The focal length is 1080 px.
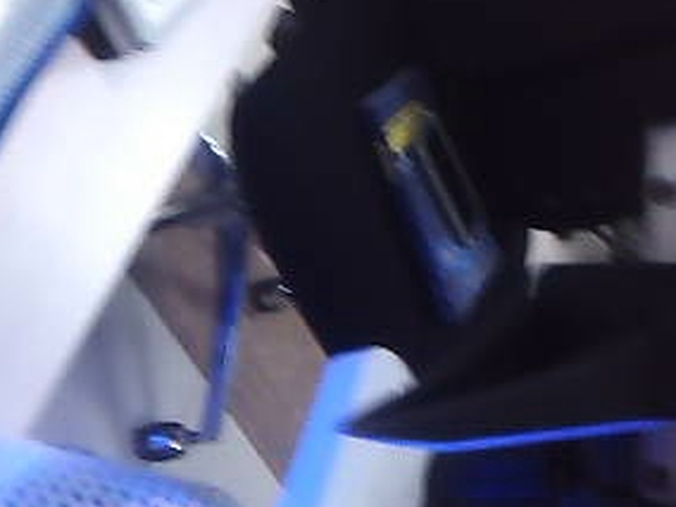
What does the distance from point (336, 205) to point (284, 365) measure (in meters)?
0.713

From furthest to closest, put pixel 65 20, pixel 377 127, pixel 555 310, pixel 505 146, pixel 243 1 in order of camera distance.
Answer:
pixel 505 146 > pixel 377 127 > pixel 243 1 > pixel 65 20 > pixel 555 310

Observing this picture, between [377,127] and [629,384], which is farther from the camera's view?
[377,127]

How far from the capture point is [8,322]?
305 mm

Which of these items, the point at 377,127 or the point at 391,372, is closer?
the point at 391,372

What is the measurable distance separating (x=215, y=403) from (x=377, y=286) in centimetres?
47.2

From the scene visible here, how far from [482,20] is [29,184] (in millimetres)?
894

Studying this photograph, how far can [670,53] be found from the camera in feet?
3.761

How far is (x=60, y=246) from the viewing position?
1.086 ft

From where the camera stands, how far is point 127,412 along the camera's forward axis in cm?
137.3

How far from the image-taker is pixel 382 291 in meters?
1.081

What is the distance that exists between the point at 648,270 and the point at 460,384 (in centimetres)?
4.8

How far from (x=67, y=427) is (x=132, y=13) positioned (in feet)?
3.274

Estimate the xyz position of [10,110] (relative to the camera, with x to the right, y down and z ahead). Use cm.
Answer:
(-10.0, -4.4, 32.2)

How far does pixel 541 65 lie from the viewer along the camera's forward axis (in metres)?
1.179

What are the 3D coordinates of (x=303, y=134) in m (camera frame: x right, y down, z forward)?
(-0.033, -0.116, 1.055)

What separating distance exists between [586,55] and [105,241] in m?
0.904

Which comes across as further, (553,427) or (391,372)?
(391,372)

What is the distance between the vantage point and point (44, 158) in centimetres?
33.2

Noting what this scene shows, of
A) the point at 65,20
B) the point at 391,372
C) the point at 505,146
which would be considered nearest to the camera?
the point at 65,20

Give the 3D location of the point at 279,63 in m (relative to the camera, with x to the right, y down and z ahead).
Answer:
(-0.057, -0.189, 1.065)

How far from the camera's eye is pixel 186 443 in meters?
1.432

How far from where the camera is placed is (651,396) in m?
0.214
